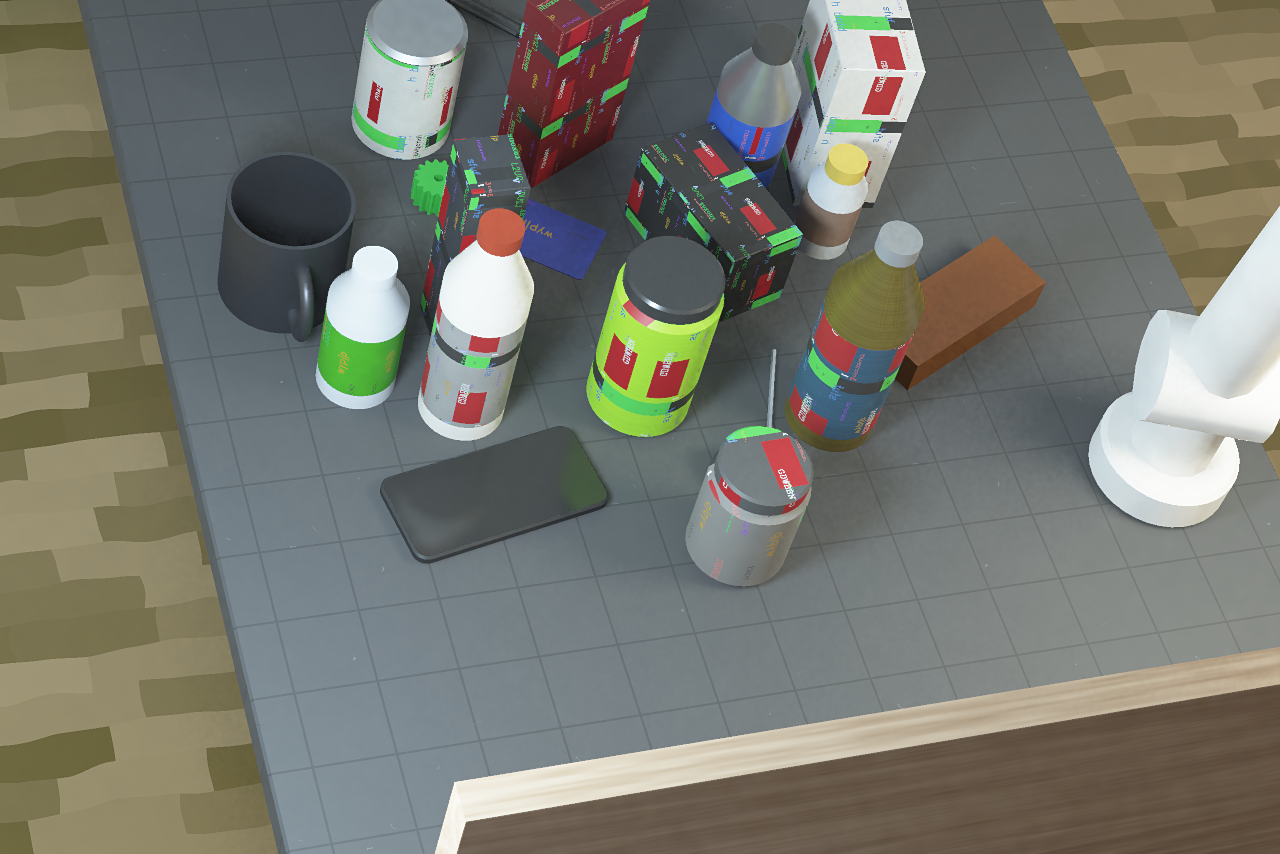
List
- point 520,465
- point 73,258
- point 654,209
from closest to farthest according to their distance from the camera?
1. point 520,465
2. point 654,209
3. point 73,258

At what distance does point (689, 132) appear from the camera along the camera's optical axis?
202.7cm

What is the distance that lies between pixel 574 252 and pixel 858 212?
214 millimetres

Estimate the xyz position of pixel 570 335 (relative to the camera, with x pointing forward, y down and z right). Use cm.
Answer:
(198.8, -6.6, -5.0)

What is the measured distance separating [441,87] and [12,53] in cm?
111.4

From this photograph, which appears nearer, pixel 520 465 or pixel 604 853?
pixel 604 853

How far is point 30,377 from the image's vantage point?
271.9 centimetres

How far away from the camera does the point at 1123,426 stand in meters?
1.99

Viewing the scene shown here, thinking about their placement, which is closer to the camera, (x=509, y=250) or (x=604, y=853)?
(x=604, y=853)

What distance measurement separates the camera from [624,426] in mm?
1931

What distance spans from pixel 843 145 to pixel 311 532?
1.632 feet

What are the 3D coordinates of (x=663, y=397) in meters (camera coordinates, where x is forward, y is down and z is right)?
(1.903, -0.020, 0.016)

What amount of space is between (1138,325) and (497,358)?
21.28 inches

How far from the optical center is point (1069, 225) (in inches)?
84.59

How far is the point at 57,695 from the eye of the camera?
2515 mm

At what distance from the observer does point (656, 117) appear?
6.999ft

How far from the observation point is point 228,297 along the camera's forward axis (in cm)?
193.4
